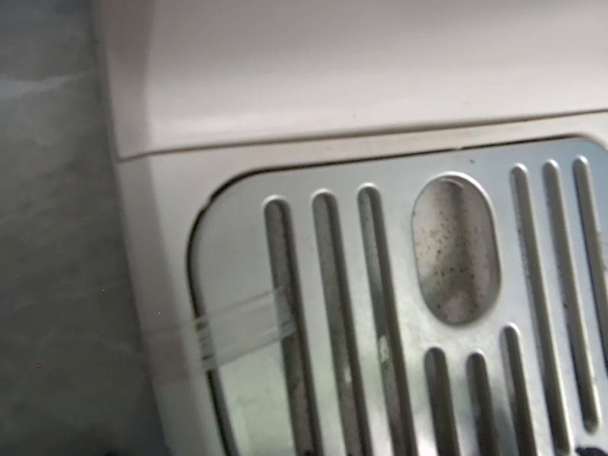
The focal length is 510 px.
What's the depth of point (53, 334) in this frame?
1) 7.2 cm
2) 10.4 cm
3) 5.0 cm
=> 2
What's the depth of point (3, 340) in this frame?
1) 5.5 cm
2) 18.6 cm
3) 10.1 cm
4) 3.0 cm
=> 3
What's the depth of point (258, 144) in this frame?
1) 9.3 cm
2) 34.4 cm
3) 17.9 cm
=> 1
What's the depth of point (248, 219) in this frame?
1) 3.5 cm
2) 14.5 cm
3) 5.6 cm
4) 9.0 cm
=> 4
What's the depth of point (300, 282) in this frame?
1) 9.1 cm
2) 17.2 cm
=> 1
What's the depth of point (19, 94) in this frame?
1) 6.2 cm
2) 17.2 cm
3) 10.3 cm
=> 3
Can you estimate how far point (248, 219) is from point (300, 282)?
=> 1.4 cm
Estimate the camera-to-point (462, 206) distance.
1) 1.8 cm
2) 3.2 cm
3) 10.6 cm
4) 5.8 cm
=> 3
